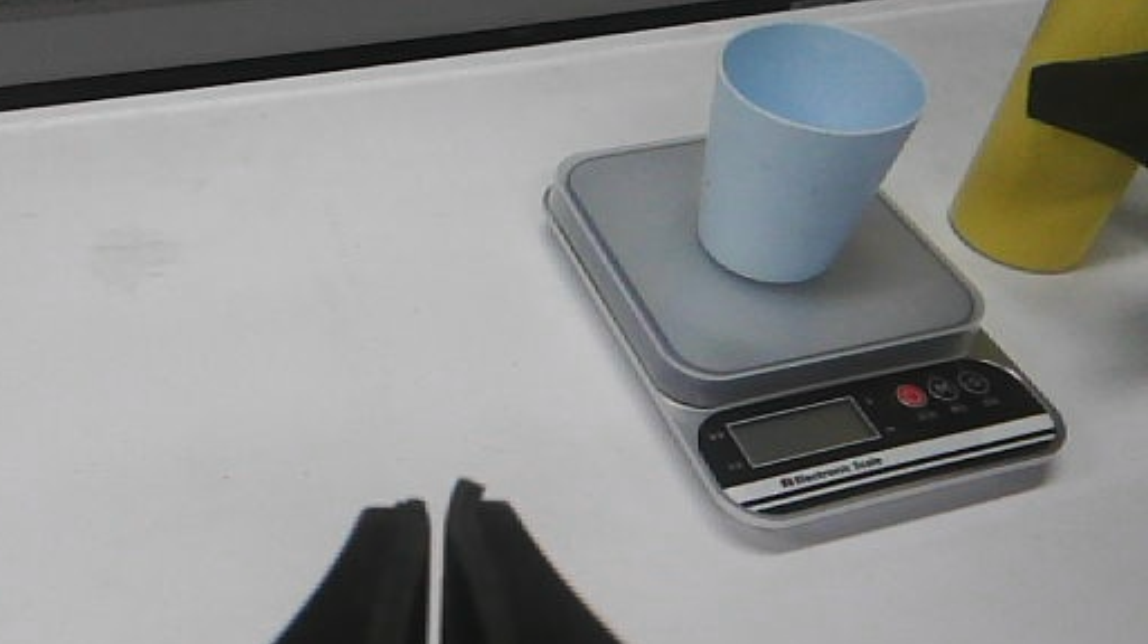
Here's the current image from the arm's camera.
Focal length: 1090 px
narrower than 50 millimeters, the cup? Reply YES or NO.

NO

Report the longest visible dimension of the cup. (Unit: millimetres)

101

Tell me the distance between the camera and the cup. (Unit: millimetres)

442

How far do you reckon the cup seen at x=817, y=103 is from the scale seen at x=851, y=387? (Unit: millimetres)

114

